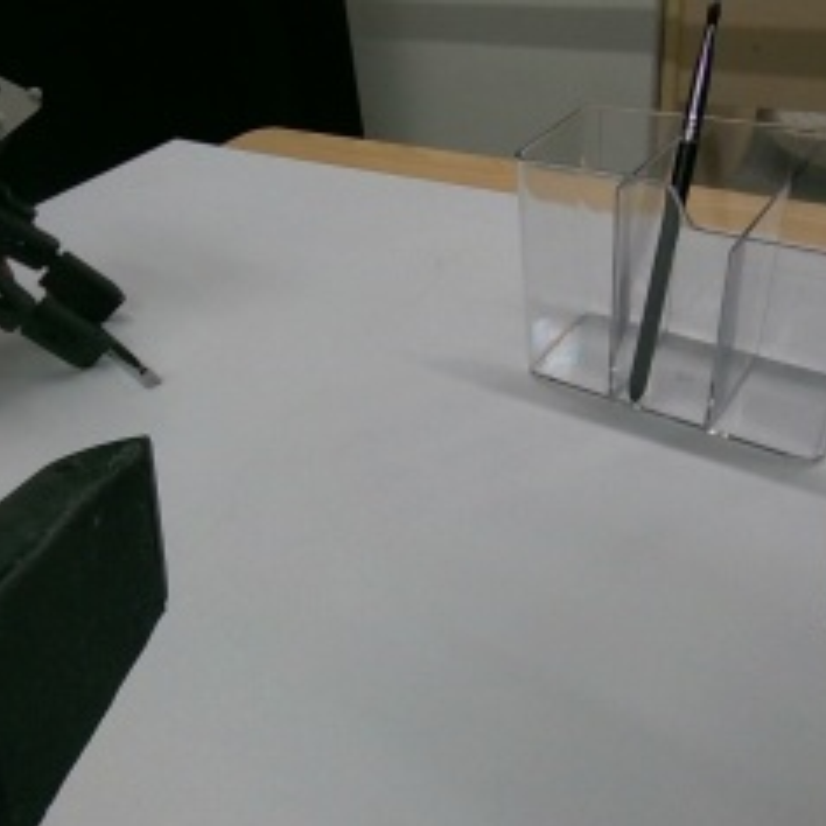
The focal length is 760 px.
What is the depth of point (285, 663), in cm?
24.4
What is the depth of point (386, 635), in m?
0.247
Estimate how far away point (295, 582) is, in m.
0.269
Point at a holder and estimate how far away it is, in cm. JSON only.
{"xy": [803, 197], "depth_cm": 28.3}
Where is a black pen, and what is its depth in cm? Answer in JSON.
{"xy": [684, 159], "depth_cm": 28.7}
